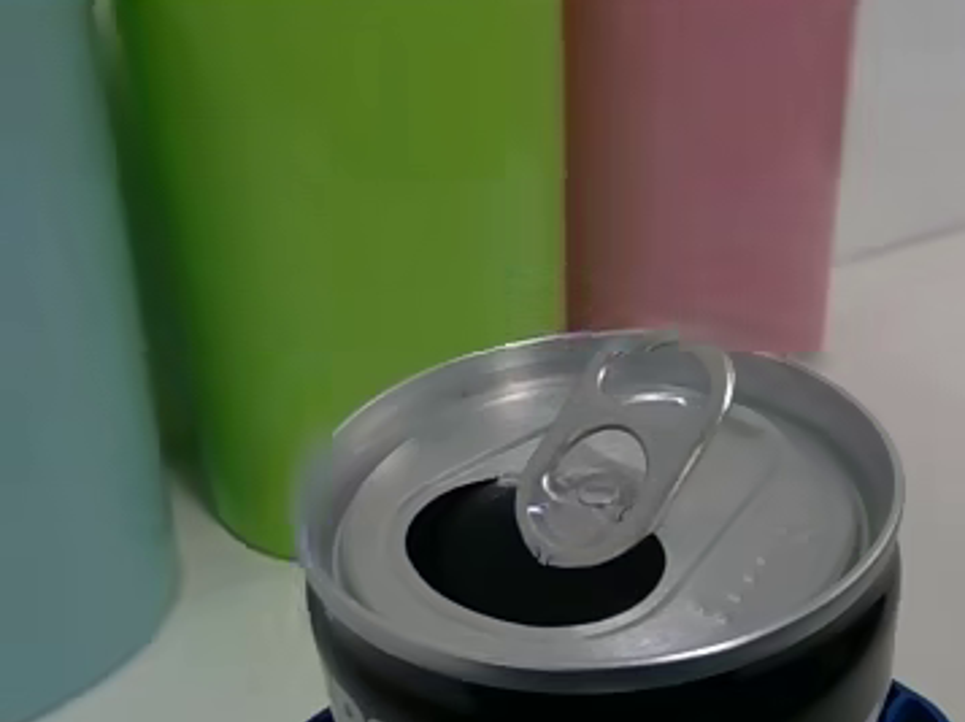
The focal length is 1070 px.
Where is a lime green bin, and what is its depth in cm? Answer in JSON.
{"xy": [331, 174], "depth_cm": 33.3}
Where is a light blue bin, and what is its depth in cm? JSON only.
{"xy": [79, 534], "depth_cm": 31.8}
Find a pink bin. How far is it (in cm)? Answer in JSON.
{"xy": [704, 114], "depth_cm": 42.3}
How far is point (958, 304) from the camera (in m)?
0.662
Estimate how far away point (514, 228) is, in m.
0.372
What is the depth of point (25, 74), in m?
0.272
